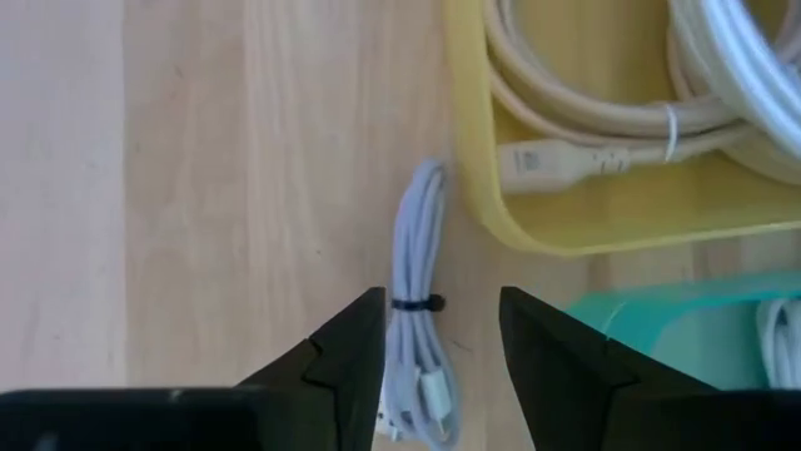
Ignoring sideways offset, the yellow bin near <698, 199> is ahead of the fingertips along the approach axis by 6.6 centimeters.
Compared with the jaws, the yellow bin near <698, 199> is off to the right.
